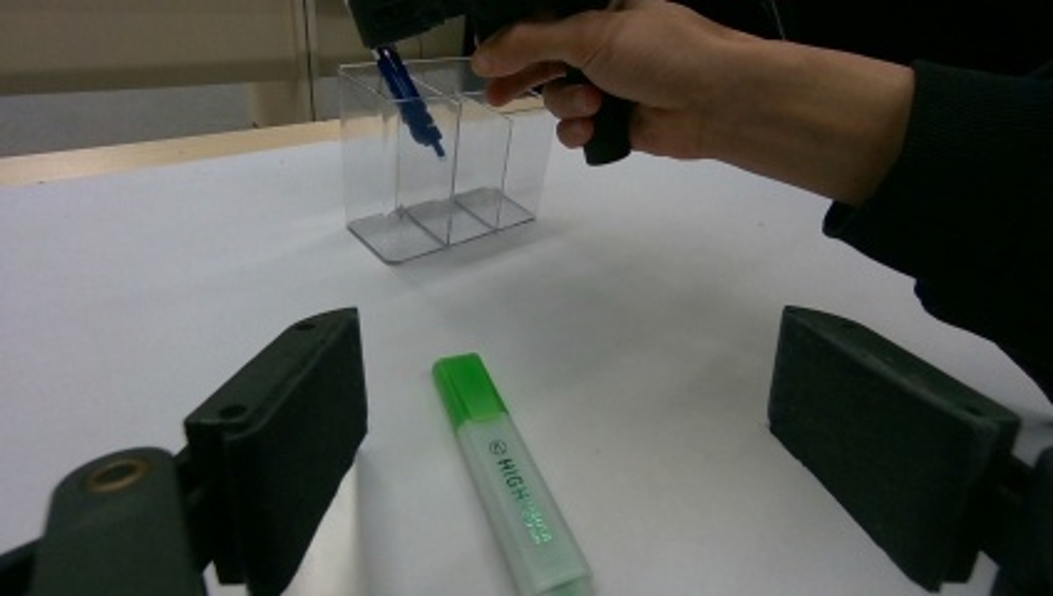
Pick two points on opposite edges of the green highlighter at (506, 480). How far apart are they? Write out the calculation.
Real span ≈ 2.4 cm
Opposite edges: (480, 494), (535, 466)
Span in the image = √((535 − 480)² + (494 − 466)²) = 62 px
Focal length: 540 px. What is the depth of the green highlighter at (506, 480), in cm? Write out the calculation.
Distance from the camera = focal length × real span ÷ span in the image = 540 × 2.4 ÷ 62 = 20.9 cm
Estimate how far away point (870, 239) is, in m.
0.232
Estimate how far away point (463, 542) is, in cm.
19.9
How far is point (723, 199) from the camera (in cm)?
48.7
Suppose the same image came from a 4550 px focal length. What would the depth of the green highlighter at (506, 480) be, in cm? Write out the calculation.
Distance from the camera = focal length × real span ÷ span in the image = 4550 × 2.4 ÷ 62 = 176.1 cm
